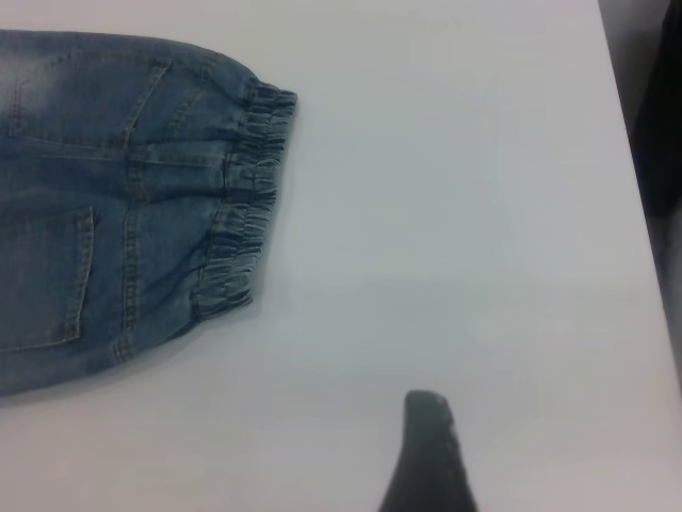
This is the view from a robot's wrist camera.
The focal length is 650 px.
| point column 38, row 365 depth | 47 centimetres |
